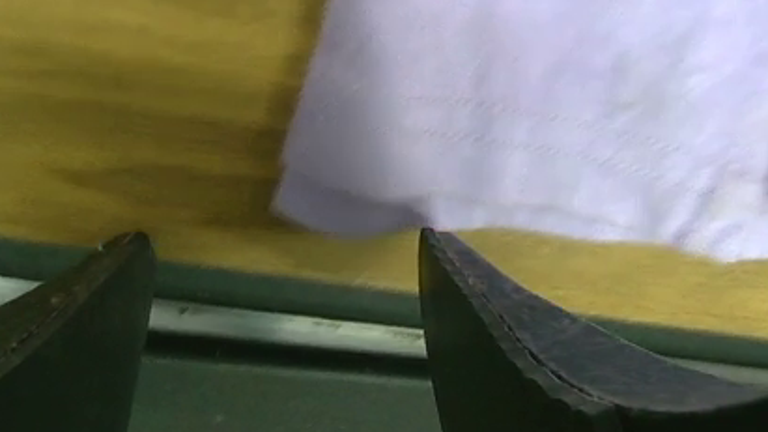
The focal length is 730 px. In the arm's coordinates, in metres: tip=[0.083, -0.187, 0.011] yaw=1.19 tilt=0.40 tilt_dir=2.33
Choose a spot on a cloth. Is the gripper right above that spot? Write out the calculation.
Cloth: at (613, 25)
Going straight down, the gripper lands at: (281, 234)
Offset right in the image ≈ 0.064 m
Offset up in the image ≈ 0.043 m
Image right, in the arm's axes = (cos(yaw), sin(yaw)) = (cos(1.19), sin(1.19)) = (0.372, 0.928)
Image up, in the arm's axes = (-sin(yaw), cos(yaw)) = (-0.928, 0.372)
Move = offset right · image right + offset up · image up = 0.064 · (0.372, 0.928) + 0.043 · (-0.928, 0.372) = (-0.016, 0.075) m
New position = tip + move = (0.083, -0.187) + (-0.016, 0.075) = (0.067, -0.112) m
Length of the move = √((-0.016)² + 0.075²) = 0.077 m
Lined up (within 0.02 m)? 0.077 ≥ 0.02, so no
